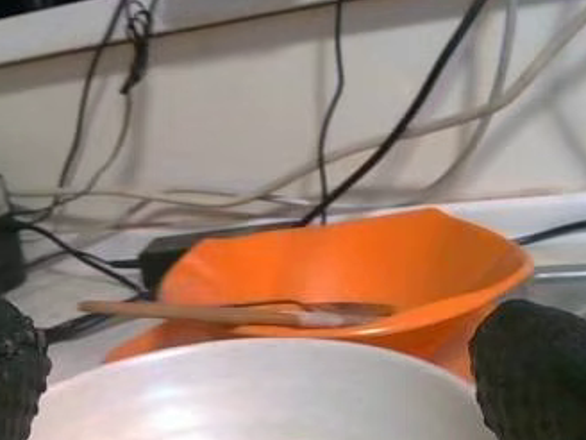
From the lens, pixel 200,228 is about 64.4 cm away.
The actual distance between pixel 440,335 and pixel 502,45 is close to 27.8 cm.
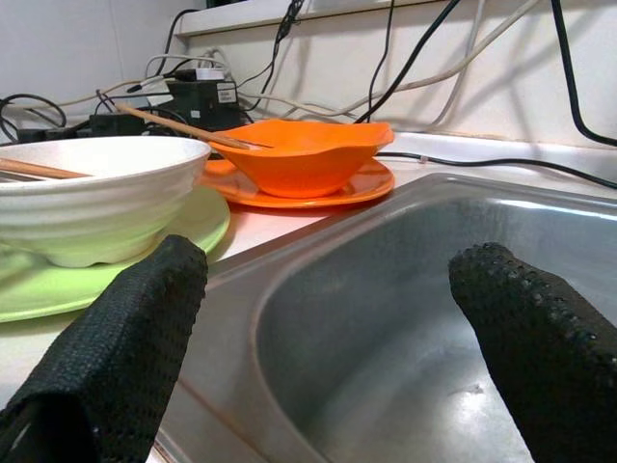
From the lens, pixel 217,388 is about 15.3 cm away.
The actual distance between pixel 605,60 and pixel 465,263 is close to 44.4 cm.
